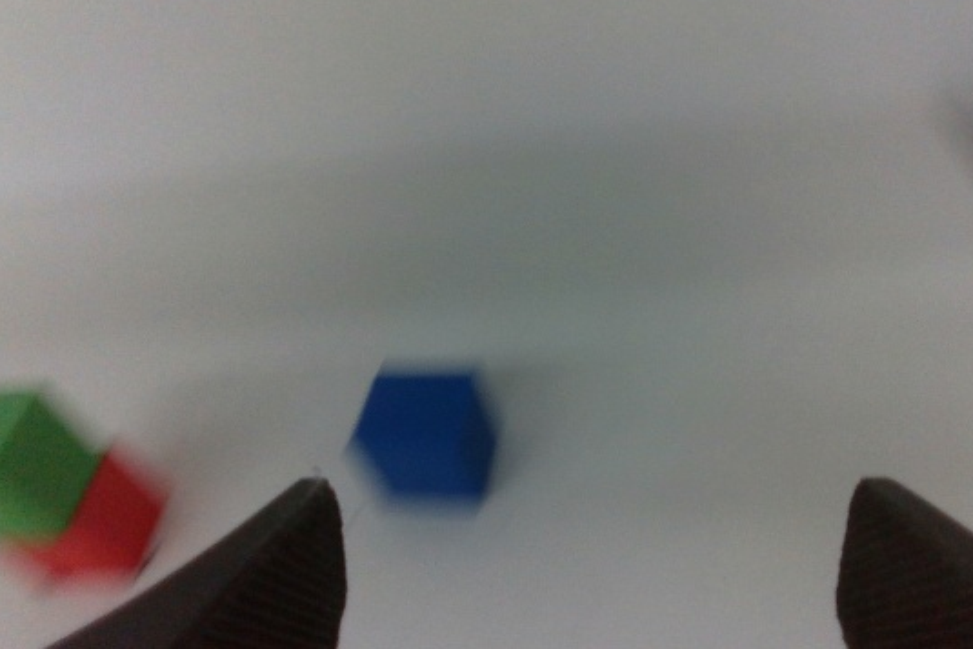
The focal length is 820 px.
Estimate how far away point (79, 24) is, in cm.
59.6
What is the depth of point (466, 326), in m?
0.48
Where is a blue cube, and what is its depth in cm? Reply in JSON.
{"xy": [426, 440], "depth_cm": 36.0}
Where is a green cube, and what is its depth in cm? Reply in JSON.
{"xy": [30, 460], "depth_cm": 33.8}
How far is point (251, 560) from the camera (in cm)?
9.1
